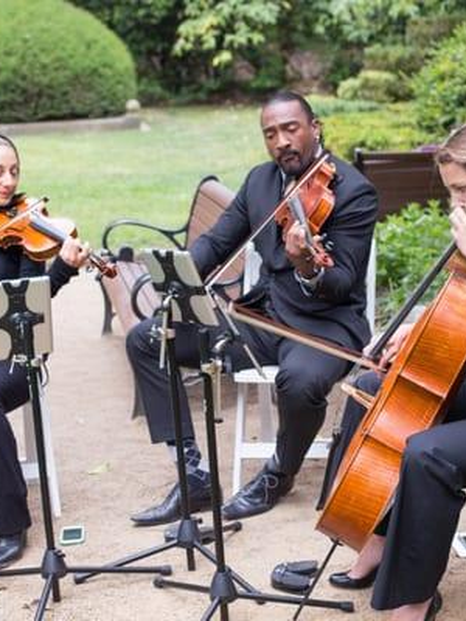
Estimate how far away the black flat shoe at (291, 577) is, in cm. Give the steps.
Edge pixels: (270, 576), (316, 576)
True size across the line of sight ≈ 14.6 cm
Size in pixels = 316 − 270 = 46 px
Focal length ≈ 1220 px
Depth = focal length × true size ÷ size in pixels = 1220 × 14.6 ÷ 46 = 387.2 cm
